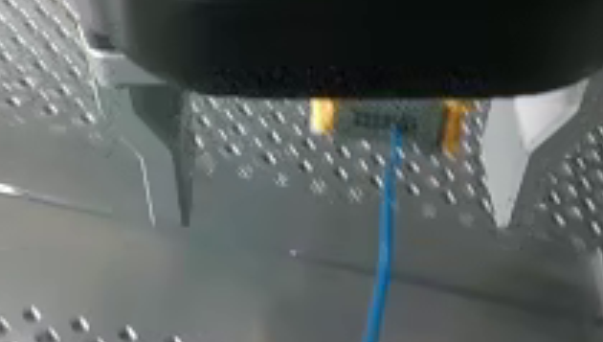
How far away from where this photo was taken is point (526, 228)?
18.32 inches

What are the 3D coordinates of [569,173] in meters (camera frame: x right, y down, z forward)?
(0.156, 0.002, 0.512)

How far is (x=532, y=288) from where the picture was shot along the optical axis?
0.428 m

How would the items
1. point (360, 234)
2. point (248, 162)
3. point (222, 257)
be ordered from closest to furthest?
point (222, 257) < point (360, 234) < point (248, 162)

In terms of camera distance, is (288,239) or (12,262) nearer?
(12,262)

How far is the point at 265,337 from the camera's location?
0.371 meters

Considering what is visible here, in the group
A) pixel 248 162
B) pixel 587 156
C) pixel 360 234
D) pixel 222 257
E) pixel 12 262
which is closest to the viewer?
pixel 12 262

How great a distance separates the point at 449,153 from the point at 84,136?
205 mm

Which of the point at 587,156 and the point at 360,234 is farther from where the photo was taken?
the point at 587,156

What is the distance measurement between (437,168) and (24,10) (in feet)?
0.894

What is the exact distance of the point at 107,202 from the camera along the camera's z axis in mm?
417

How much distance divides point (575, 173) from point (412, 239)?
0.434 feet

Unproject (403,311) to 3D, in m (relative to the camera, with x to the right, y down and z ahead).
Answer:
(0.046, 0.064, 0.399)

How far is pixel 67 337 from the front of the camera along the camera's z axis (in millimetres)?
350

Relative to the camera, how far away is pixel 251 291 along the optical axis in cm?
39.0

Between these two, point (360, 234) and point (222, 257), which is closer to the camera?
point (222, 257)

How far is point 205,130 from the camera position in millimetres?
478

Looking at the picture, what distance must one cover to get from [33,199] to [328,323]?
151mm

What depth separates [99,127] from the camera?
1.513 ft

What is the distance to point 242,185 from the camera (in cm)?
44.8

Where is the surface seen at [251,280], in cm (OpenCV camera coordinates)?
(-2.3, 5.0, 39.5)

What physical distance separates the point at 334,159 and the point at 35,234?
16.7 centimetres

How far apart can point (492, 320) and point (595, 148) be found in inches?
7.21
